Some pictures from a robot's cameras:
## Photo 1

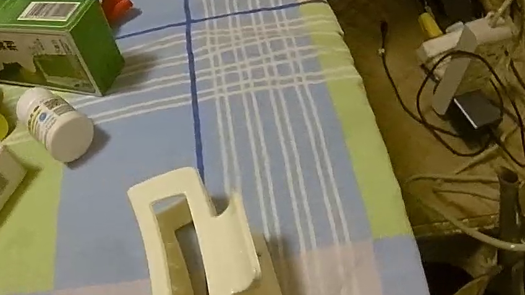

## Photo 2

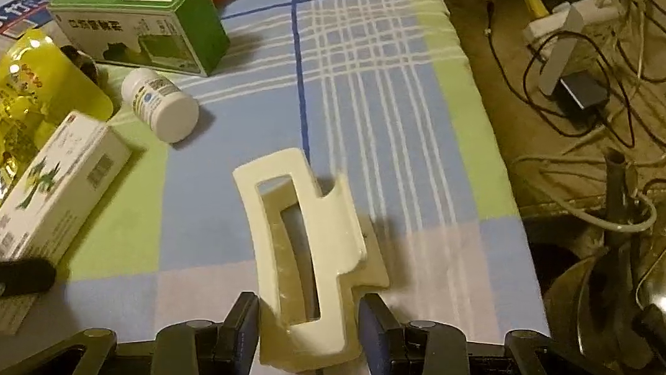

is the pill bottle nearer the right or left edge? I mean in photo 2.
Left

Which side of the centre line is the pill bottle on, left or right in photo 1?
Left

